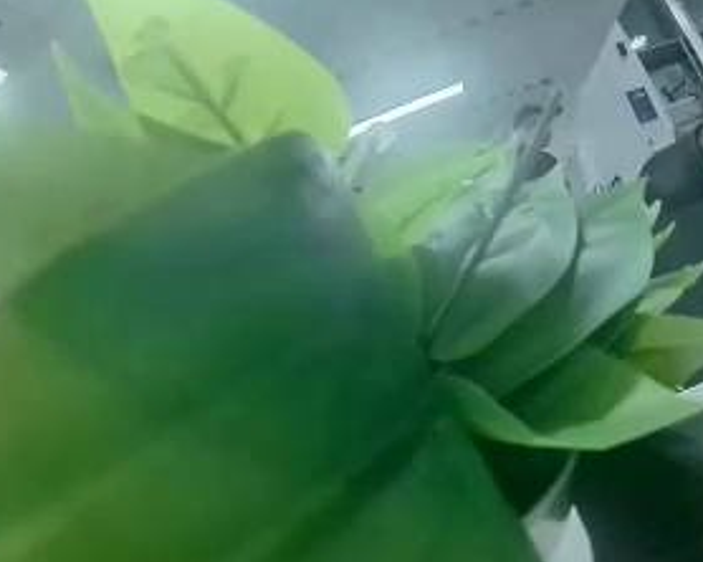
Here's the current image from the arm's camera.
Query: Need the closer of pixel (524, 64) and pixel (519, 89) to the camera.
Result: Pixel (524, 64)
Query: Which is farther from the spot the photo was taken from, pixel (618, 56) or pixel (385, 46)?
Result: Pixel (618, 56)
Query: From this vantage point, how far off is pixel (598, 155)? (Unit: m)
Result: 3.86 meters
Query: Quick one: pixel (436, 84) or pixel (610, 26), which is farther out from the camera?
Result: Pixel (436, 84)
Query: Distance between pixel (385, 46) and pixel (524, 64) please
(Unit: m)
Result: 1.80 meters
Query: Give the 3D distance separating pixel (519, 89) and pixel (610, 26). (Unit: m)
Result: 1.52 meters
